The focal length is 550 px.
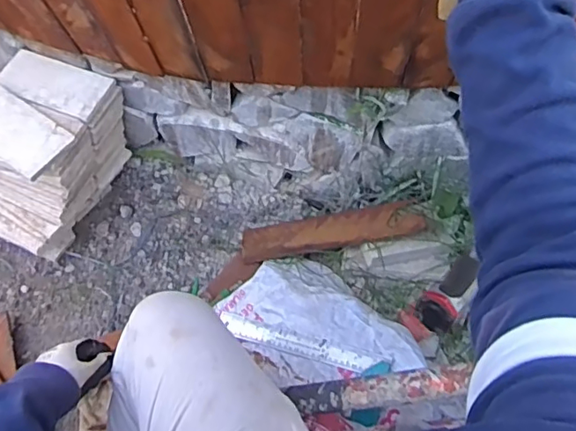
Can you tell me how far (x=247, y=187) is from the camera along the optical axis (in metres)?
1.160

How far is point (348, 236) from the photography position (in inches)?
41.01

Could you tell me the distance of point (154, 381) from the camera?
0.627 meters

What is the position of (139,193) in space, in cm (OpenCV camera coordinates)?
(-31.1, -4.5, 115.0)

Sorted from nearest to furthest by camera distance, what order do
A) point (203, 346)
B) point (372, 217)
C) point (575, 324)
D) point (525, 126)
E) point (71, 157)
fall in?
point (575, 324), point (525, 126), point (203, 346), point (71, 157), point (372, 217)

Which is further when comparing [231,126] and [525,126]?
[231,126]

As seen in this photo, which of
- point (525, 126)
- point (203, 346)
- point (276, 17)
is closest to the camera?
point (525, 126)

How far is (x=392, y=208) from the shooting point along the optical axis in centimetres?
107.9

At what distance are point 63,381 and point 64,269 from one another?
52.5 cm

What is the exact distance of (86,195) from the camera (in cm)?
106.4

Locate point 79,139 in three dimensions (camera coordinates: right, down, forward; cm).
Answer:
(-35.8, -13.1, 94.1)

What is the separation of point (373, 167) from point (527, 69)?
68.0cm

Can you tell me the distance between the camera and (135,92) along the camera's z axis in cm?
101.8

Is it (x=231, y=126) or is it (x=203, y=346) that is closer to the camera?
(x=203, y=346)

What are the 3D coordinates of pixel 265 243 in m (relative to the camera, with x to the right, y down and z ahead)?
(-0.044, 0.055, 1.079)

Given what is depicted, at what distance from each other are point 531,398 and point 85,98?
0.884 m

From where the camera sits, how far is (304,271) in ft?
3.329

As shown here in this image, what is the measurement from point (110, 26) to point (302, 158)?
42.0 centimetres

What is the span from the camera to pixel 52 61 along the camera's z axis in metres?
1.013

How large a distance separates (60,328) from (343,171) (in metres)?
0.621

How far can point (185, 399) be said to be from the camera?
60.8cm

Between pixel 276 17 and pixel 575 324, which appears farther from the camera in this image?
pixel 276 17

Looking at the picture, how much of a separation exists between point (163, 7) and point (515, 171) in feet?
1.837
